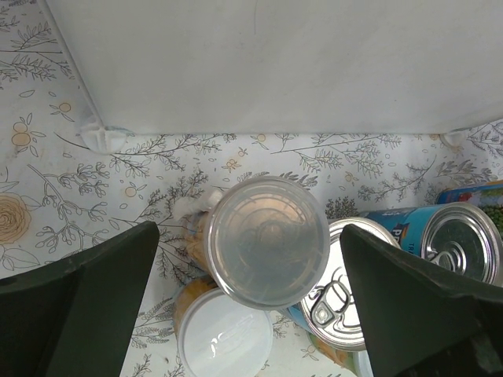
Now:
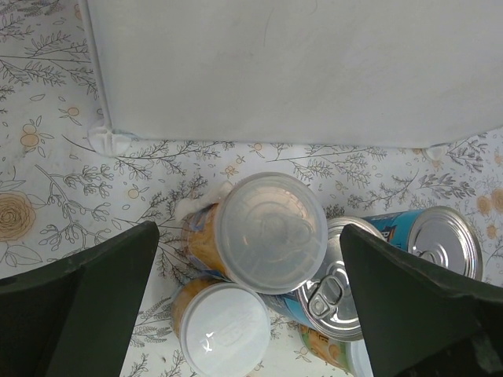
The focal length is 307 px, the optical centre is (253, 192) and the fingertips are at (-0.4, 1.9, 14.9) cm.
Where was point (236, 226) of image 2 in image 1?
[228, 237]
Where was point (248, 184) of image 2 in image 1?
[240, 191]
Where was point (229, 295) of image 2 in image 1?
[227, 301]
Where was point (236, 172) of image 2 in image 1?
[239, 165]
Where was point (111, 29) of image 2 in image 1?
[77, 23]
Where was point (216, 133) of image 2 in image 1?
[215, 126]
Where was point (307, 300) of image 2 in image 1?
[310, 308]
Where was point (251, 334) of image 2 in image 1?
[251, 341]
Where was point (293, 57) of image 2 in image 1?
[290, 45]
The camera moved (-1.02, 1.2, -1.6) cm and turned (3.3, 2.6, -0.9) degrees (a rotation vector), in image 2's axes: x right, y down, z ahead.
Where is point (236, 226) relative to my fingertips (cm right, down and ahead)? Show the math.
Same point in image 1: (228, 237)
Lens distortion: small
Without the rotation = (228, 237) rotated by (-3.3, -2.6, 0.9) degrees = (213, 255)
Disparity in y = 255 − 226 = 29 px
Pixels from centre = 255 − 192 = 63 px
Depth = (focal length × move down − pixels from centre × move ahead) ÷ disparity = (307 × 1.2 − 63 × (-1.6)) ÷ 29 = (368.4 − (-100.8)) ÷ 29 = 469.2 ÷ 29 = 16.2 cm
Right of the camera = (x − centre x) × depth ÷ focal length = (236 − 253) × 16.2 ÷ 307 = -0.9 cm
Down from the camera = (y − centre y) × depth ÷ focal length = (226 − 192) × 16.2 ÷ 307 = 1.8 cm
From the fingertips = (right, down, depth) − fingertips = (-0.9, 1.8, 16.2) − (-0.4, 1.9, 14.9) = (-0.5, -0.1, 1.3) cm
If I closed now, would that point be between the fingertips? maybe
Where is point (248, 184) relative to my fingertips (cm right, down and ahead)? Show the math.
Same point in image 1: (240, 191)
Lens distortion: small
Without the rotation = (240, 191) rotated by (-3.3, -2.6, 0.9) degrees = (226, 208)
Disparity in y = 208 − 184 = 24 px
Pixels from centre = 208 − 192 = 16 px
Depth = (focal length × move down − pixels from centre × move ahead) ÷ disparity = (307 × 1.2 − 16 × (-1.6)) ÷ 24 = (368.4 − (-25.6)) ÷ 24 = 394 ÷ 24 = 16.4 cm
Right of the camera = (x − centre x) × depth ÷ focal length = (248 − 253) × 16.4 ÷ 307 = -0.3 cm
Down from the camera = (y − centre y) × depth ÷ focal length = (184 − 192) × 16.4 ÷ 307 = -0.4 cm
From the fingertips = (right, down, depth) − fingertips = (-0.3, -0.4, 16.4) − (-0.4, 1.9, 14.9) = (0.1, -2.3, 1.5) cm
If I closed now, would that point be between the fingertips? no
